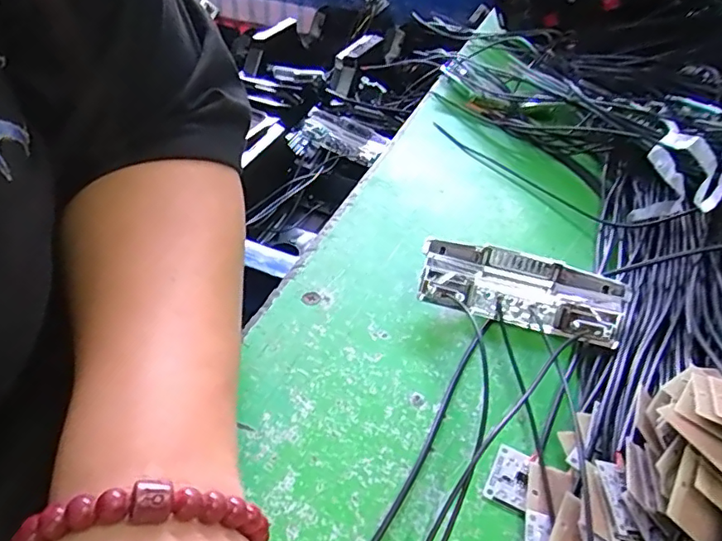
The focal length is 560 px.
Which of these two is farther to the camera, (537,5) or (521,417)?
(537,5)

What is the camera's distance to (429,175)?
1.249 feet

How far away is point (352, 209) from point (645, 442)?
205mm

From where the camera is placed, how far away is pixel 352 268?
30.7 cm

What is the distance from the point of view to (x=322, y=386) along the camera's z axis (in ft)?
0.823

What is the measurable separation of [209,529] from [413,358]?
13.4 centimetres

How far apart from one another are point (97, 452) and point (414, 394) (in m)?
0.135

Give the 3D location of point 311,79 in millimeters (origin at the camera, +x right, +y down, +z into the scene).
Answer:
(-58, -223, 655)

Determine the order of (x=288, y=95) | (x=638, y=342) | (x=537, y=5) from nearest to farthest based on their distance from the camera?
(x=638, y=342) < (x=537, y=5) < (x=288, y=95)

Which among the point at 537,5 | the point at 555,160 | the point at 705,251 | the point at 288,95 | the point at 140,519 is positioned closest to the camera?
the point at 140,519

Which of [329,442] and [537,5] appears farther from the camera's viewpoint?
[537,5]

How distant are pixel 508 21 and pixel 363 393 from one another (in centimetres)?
47.1

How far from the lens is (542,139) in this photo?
0.405 meters

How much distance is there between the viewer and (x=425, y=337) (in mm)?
273

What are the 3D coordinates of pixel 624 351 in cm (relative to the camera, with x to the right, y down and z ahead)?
(12.2, 3.8, 26.0)

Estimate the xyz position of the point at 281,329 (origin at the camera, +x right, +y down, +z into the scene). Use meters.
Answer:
(-0.038, 0.029, 0.272)

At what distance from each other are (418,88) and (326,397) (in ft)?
1.574

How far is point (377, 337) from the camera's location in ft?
0.898

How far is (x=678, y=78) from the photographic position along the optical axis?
0.390m

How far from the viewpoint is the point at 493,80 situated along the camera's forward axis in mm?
453

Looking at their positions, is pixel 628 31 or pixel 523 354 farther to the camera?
pixel 628 31

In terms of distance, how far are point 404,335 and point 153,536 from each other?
0.156 meters

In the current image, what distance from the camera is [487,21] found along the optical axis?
0.600 metres
